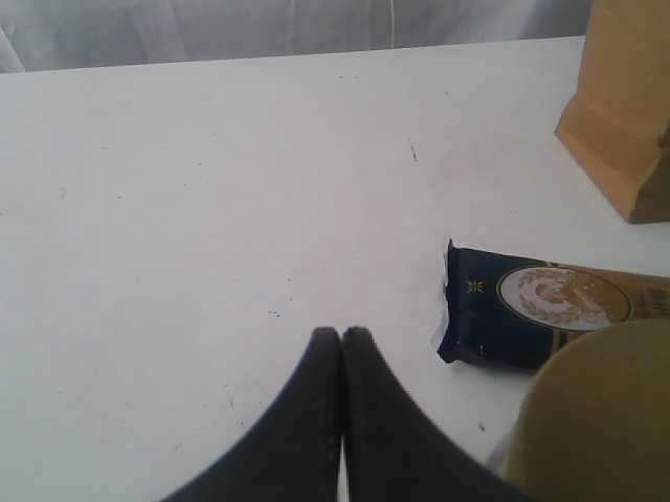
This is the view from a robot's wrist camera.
Taking depth into account, the spot at pixel (84,364) and the spot at pixel (39,391) are 1.1 in apart.
The z-distance from the camera to the spot at pixel (555,266) is 13.1 in.
The spot at pixel (39,391) has a depth from the camera of 12.5 in.
As for the spot at pixel (67,91) and the spot at pixel (84,364), the farther away is the spot at pixel (67,91).
As the crow flies, the spot at pixel (67,91) to the spot at pixel (555,266) is 23.7 in.
The spot at pixel (475,473) lies at a distance from the navy spaghetti packet at pixel (534,315) of about 10.2 in.
Comparing the navy spaghetti packet at pixel (534,315) and the spot at pixel (475,473), the smaller distance from the camera belongs to the spot at pixel (475,473).
From the look of it, the spot at pixel (219,373) is 12.5 in from the camera.
